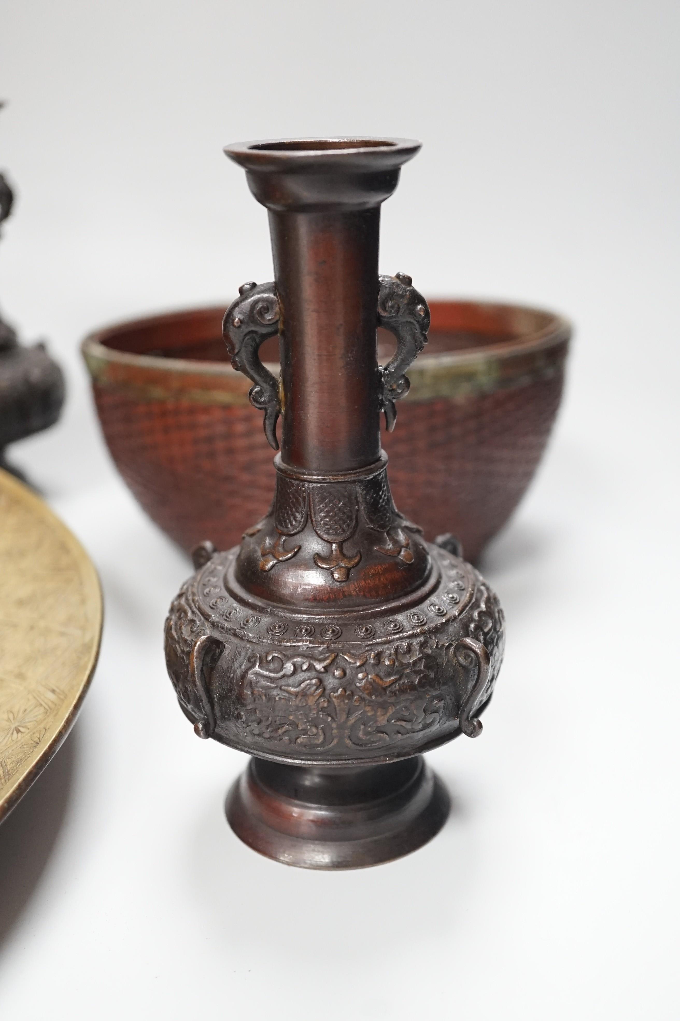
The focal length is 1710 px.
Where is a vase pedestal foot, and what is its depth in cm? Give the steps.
Location: (338, 811)
Opposite edges: (227, 815), (448, 809)
Size in pixels = √((448 − 227)² + (815 − 809)²) = 221 px
Real size ≈ 6.8 cm
Distance = focal length × real size ÷ size in pixels = 1710 × 6.8 ÷ 221 = 52.6 cm
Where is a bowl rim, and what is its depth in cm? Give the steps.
Location: (448, 358)
Opposite edges: (80, 350), (570, 334)
Size in pixels = √((570 − 80)² + (350 − 334)²) = 490 px
Real size ≈ 18.7 cm
Distance = focal length × real size ÷ size in pixels = 1710 × 18.7 ÷ 490 = 65.3 cm
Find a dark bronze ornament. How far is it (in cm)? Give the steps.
Location: (333, 547)
Opposite edges: (323, 144), (339, 864)
Size in pixels = √((339 − 323)² + (864 − 144)²) = 720 px
Real size ≈ 20.9 cm
Distance = focal length × real size ÷ size in pixels = 1710 × 20.9 ÷ 720 = 49.6 cm
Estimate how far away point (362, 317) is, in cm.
48.9
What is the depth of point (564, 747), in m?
0.582
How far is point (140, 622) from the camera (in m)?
0.670
